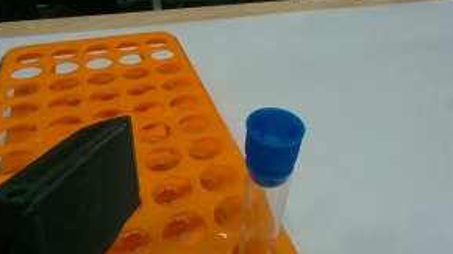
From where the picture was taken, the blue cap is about 10 centimeters away.
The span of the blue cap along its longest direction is 2 centimeters.
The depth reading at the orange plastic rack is 22 centimeters.
